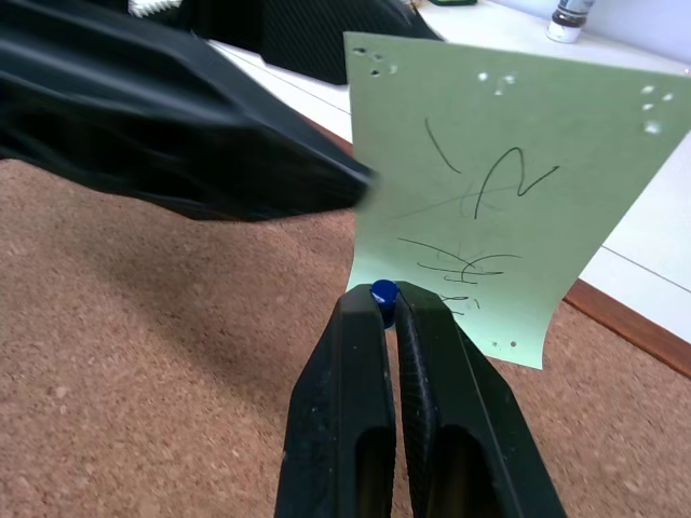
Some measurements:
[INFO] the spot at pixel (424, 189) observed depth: 9 centimetres
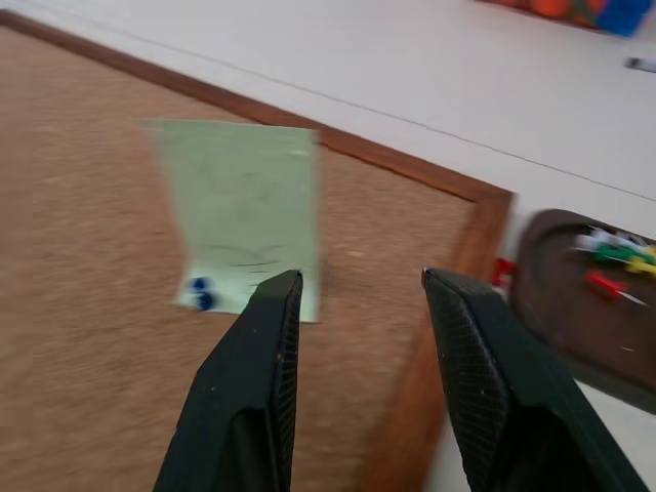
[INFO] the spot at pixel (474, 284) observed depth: 8 centimetres
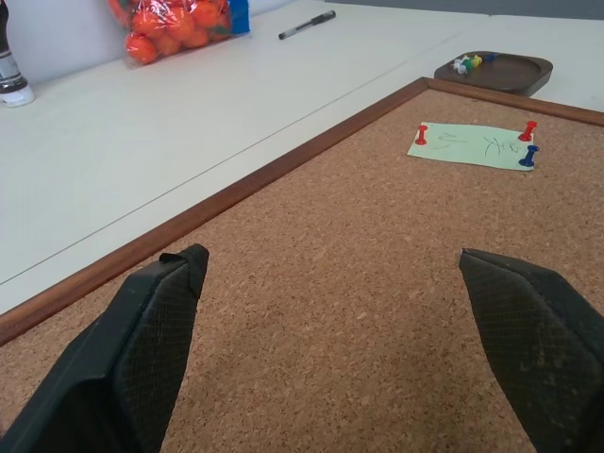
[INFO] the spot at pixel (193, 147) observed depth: 31 centimetres
